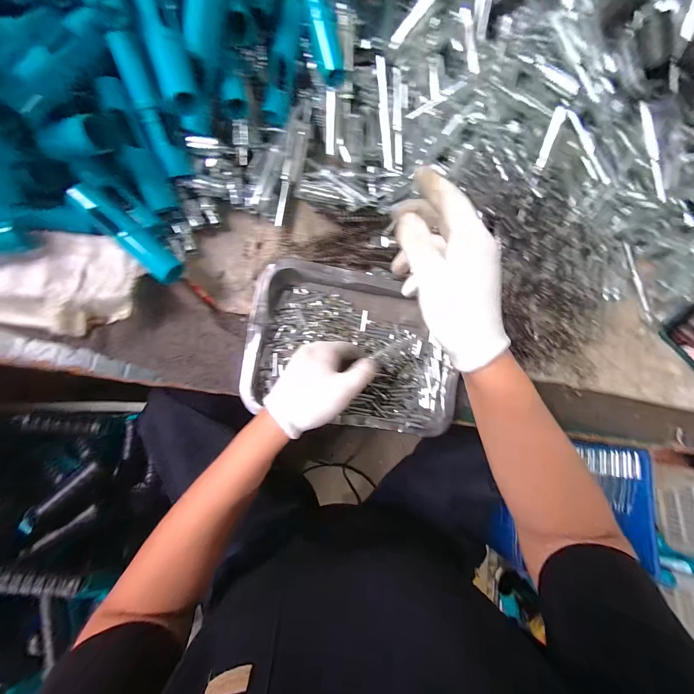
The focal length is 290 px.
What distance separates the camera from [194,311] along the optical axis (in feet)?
1.15

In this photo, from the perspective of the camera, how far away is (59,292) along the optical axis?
1.001 ft

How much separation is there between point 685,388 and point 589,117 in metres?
0.43

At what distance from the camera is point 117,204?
1.020 feet

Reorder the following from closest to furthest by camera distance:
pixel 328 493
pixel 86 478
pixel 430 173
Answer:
pixel 430 173 < pixel 86 478 < pixel 328 493

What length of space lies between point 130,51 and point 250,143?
0.411 ft

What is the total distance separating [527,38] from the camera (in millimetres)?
391

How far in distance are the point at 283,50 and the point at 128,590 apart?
1.911 feet

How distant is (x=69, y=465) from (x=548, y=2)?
0.94m

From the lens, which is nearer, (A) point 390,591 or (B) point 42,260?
(B) point 42,260

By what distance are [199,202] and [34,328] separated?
0.756 ft

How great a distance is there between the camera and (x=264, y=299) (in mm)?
335

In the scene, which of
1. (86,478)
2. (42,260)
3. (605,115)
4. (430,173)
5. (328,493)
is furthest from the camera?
(328,493)

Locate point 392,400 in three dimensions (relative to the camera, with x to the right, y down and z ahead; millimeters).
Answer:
(57, 67, 368)

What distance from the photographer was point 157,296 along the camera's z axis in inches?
13.22

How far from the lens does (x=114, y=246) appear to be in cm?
31.4

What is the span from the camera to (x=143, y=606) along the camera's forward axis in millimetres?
247

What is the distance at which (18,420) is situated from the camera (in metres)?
0.43

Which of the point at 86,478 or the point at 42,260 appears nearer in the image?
the point at 42,260

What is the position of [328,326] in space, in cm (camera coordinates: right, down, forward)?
(-2.3, -2.6, 36.9)

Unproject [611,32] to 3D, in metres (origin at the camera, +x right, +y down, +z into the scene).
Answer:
(0.320, -0.381, 0.353)

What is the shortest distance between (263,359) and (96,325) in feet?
0.61
